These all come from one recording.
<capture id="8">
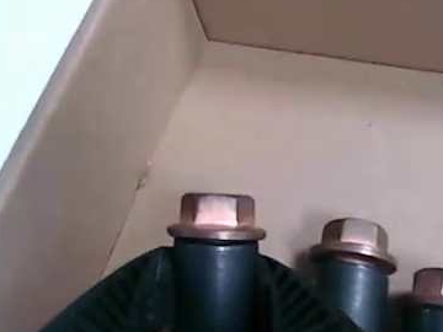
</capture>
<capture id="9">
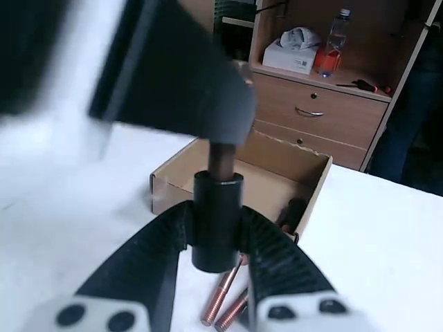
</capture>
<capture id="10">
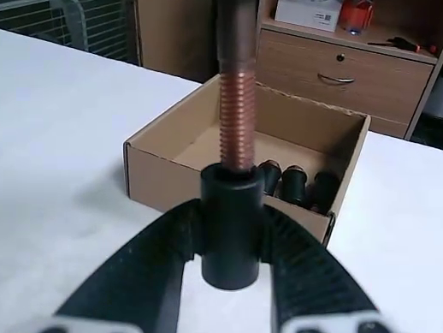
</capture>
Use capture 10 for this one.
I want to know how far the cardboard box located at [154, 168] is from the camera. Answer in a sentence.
Seen from the camera, the cardboard box located at [154, 168] lies at a depth of 27.1 centimetres.

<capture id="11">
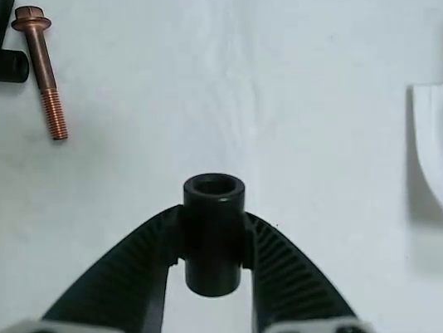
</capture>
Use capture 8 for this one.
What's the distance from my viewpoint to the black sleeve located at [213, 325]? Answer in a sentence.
The black sleeve located at [213, 325] sits 11.5 centimetres from the camera.

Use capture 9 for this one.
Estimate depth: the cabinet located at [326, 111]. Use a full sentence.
The distance between the camera and the cabinet located at [326, 111] comes out to 114.0 centimetres.

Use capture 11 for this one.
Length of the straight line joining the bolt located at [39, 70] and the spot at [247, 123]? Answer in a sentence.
The vector from the bolt located at [39, 70] to the spot at [247, 123] has a length of 12.2 centimetres.

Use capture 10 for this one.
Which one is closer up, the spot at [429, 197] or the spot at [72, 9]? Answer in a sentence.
Of the spot at [429, 197] and the spot at [72, 9], the camera is closer to the spot at [429, 197].

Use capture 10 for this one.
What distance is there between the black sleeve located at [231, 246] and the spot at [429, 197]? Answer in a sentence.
Going straight from the black sleeve located at [231, 246] to the spot at [429, 197] covers 28.1 centimetres.

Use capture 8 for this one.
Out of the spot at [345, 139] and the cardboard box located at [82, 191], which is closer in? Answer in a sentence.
Comparing the spot at [345, 139] and the cardboard box located at [82, 191], the smaller distance from the camera belongs to the cardboard box located at [82, 191].

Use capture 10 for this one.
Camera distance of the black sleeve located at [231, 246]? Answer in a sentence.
The distance between the camera and the black sleeve located at [231, 246] comes out to 12.3 centimetres.

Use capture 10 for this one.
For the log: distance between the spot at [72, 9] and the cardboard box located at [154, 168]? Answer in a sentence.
The segment joining the spot at [72, 9] and the cardboard box located at [154, 168] has a length of 96.6 centimetres.

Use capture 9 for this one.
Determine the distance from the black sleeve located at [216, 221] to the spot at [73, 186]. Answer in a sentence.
A straight line from the black sleeve located at [216, 221] to the spot at [73, 186] would be 27.6 centimetres long.

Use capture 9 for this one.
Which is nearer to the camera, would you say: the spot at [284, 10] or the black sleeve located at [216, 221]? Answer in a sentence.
In the comparison between the spot at [284, 10] and the black sleeve located at [216, 221], the closer to the camera is the black sleeve located at [216, 221].

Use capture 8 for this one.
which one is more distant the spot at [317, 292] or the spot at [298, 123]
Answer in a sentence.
Between the spot at [298, 123] and the spot at [317, 292], the one that lies farther from the camera is the spot at [298, 123].

